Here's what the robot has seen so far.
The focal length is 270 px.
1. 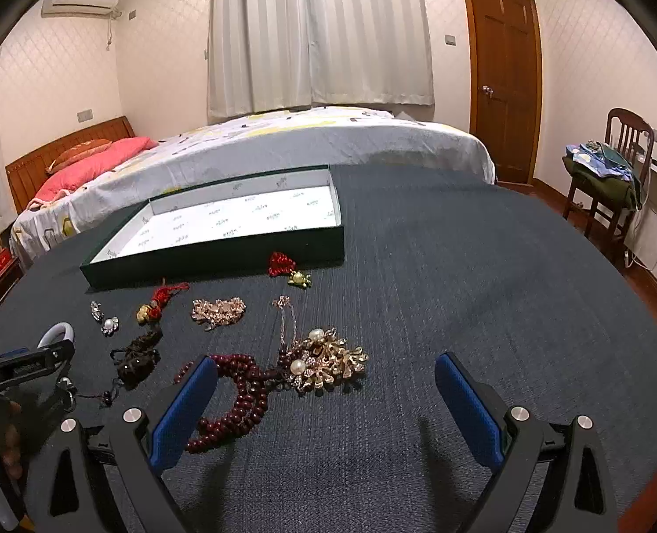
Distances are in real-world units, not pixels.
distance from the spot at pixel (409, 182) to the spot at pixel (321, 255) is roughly 0.253 m
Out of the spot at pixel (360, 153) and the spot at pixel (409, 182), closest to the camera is the spot at pixel (409, 182).
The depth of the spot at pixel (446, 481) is 0.090 m.
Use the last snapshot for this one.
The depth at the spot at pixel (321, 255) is 0.242 m.
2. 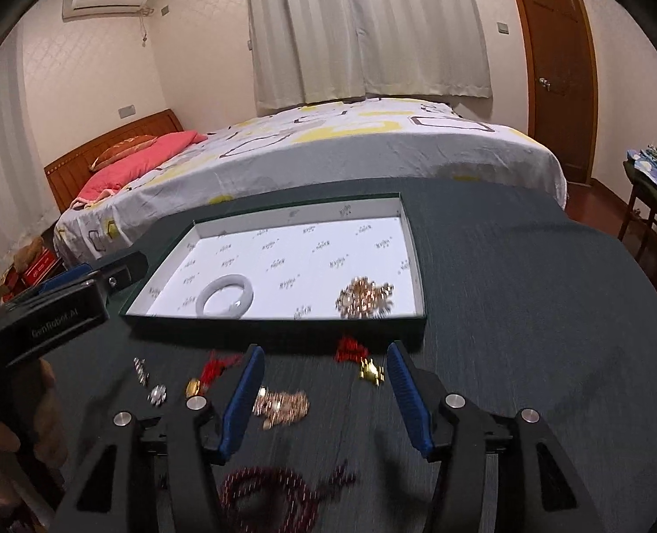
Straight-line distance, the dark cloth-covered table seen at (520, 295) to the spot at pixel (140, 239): 0.733 m.
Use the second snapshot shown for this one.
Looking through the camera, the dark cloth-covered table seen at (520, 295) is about 0.210 m away.
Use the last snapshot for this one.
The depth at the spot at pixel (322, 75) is 1.492 m.
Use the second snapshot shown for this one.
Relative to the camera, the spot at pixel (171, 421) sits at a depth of 0.058 m.
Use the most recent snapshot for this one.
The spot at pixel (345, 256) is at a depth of 0.302 m.
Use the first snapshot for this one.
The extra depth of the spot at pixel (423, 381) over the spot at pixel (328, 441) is 0.024 m.
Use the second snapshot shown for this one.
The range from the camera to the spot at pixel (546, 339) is 0.167 m.
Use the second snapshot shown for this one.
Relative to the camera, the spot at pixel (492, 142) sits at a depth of 0.445 m.
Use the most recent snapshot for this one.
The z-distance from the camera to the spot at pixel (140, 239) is 0.543 m.
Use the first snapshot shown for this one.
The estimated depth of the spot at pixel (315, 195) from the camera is 0.382 m.
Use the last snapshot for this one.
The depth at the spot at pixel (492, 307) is 0.209 m.
